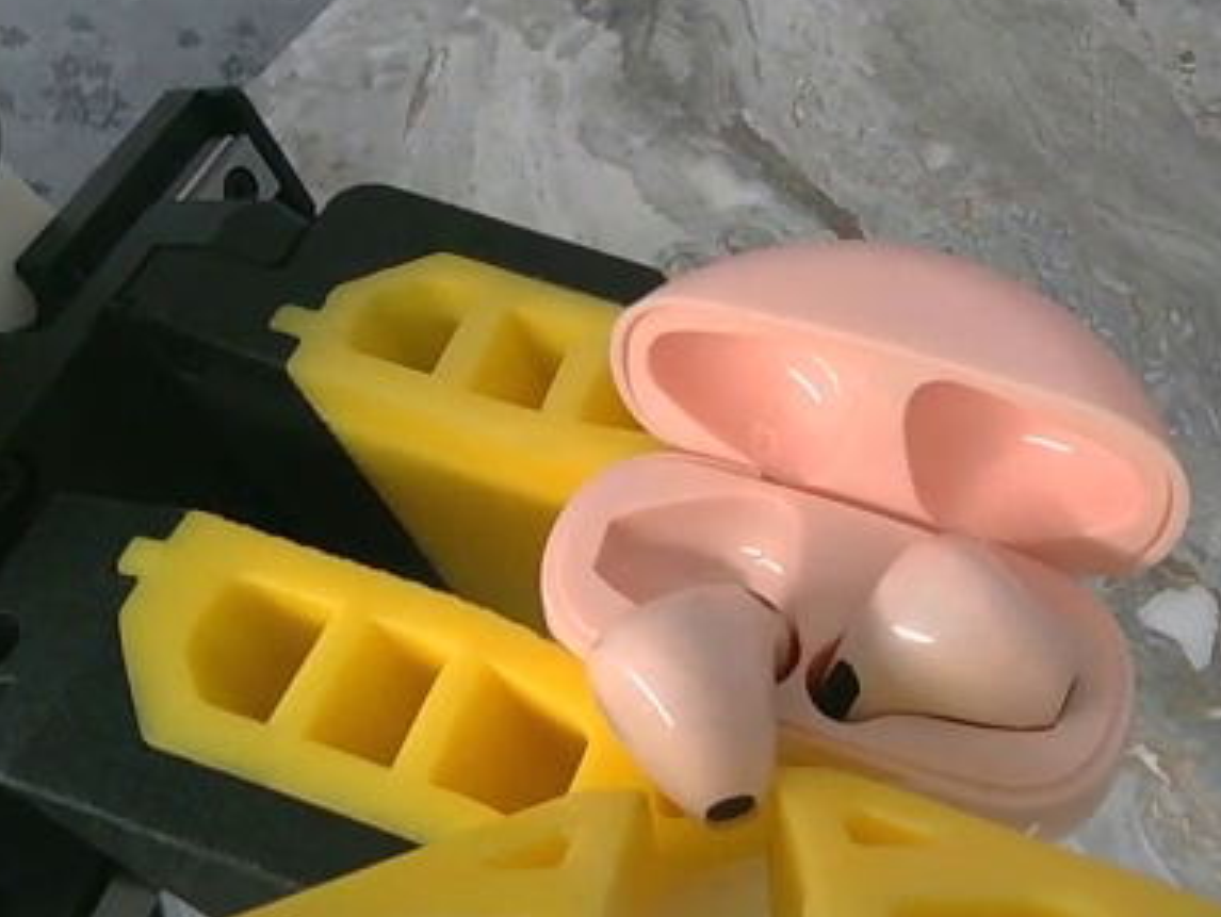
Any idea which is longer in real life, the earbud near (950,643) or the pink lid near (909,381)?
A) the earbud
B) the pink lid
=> B
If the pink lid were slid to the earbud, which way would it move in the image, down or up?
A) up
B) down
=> B
